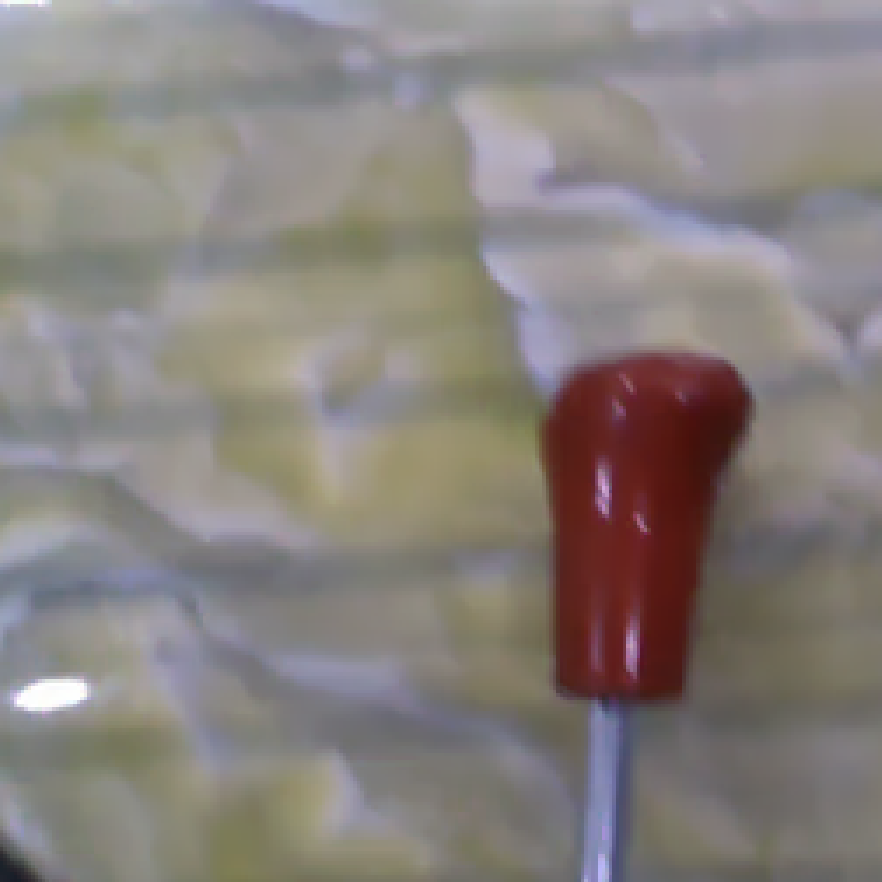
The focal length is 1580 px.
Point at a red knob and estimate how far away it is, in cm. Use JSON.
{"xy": [649, 414], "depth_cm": 32.7}
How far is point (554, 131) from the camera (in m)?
0.387
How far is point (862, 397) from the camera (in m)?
0.377
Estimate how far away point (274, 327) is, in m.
0.392
